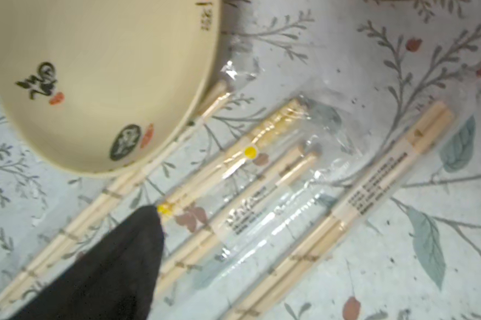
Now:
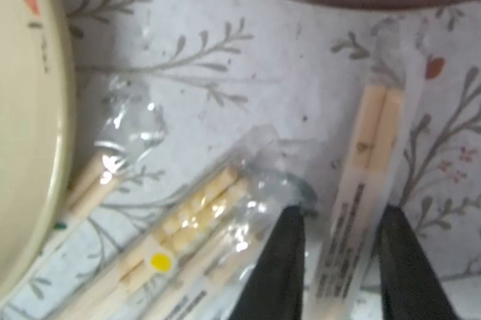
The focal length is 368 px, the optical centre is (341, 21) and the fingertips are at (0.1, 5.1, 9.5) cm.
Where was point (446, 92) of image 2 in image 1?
[421, 60]
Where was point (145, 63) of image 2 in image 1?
[252, 31]
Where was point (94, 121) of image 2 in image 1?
[220, 63]
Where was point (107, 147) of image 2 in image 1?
[225, 79]
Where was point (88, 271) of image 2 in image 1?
[199, 161]
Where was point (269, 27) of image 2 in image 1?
[323, 15]
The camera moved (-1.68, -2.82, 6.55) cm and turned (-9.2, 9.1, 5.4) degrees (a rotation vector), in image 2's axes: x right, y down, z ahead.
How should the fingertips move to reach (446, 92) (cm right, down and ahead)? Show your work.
Match in image 1: (421, 60)
Lens distortion: small
With the camera's turn undone = (421, 60) rotated by (9.2, -9.1, -5.4) degrees = (362, -4)
Disparity in y = -4 − 92 = -96 px
Pixels from centre = -4 − 21 = -25 px
Depth = (focal length × move down − pixels from centre × move ahead) / disparity = (368 × (-2.82) − (-25) × 6.55) / (-96) = (-1037.76 − (-163.75)) / (-96) = -874.01 / (-96) = 9.1 cm
Right of the camera ≈ 2.6 cm
Down from the camera ≈ 1.6 cm
Offset = (right, down, depth) − fingertips = (2.6, 1.6, 9.1) − (0.1, 5.1, 9.5) = (2.5, -3.5, -0.4) cm
Between the fingers? no
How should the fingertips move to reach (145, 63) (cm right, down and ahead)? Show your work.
Match in image 1: (252, 31)
Lens distortion: small
With the camera's turn undone = (252, 31) rotated by (9.2, -9.1, -5.4) degrees = (185, -18)
Disparity in y = -18 − 63 = -81 px
Pixels from centre = -18 − 21 = -39 px
Depth = (focal length × move down − pixels from centre × move ahead) / disparity = (368 × (-2.82) − (-39) × 6.55) / (-81) = (-1037.76 − (-255.45)) / (-81) = -782.31 / (-81) = 9.7 cm
Right of the camera = (x − centre x) × depth / focal length = (145 − 341) × 9.7 / 368 = -5.2 cm
Down from the camera = (y − centre y) × depth / focal length = (63 − 21) × 9.7 / 368 = 1.1 cm
Offset = (right, down, depth) − fingertips = (-5.2, 1.1, 9.7) − (0.1, 5.1, 9.5) = (-5.3, -4.0, 0.2) cm
Between the fingers? no
